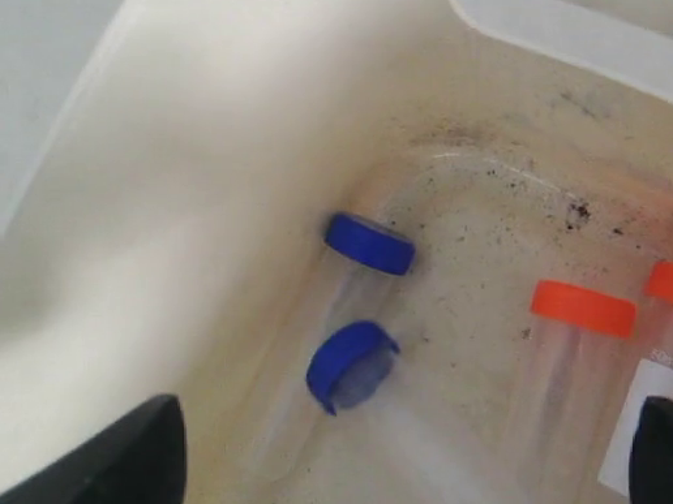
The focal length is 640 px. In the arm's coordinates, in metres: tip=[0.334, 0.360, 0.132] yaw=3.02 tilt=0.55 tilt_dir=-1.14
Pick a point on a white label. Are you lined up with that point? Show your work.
White label: at (628, 429)
Going straight down, the gripper lands at: (511, 393)
Gap right in the image: about 0.038 m
Gap up in the image: about 0.005 m (as if seen from straight overhead; perspective puts the point's pixel below the landing spot)
Image right, in the arm's axes = (cos(yaw), sin(yaw)) = (cos(3.02), sin(3.02)) = (-0.993, 0.121)
Image up, in the arm's axes = (-sin(yaw), cos(yaw)) = (-0.121, -0.993)
Move = gap right * image right + gap up * image up = 0.038 * (-0.993, 0.121) + 0.005 * (-0.121, -0.993) = (-0.038, 0.000) m
Goal = tip + move = (0.334, 0.360) + (-0.038, 0.000) = (0.296, 0.360) m
Distance to move = sqrt((-0.038)^2 + 0.000^2) = 0.038 m
Lined up (within 0.02 m)? 0.038 >= 0.02, so no
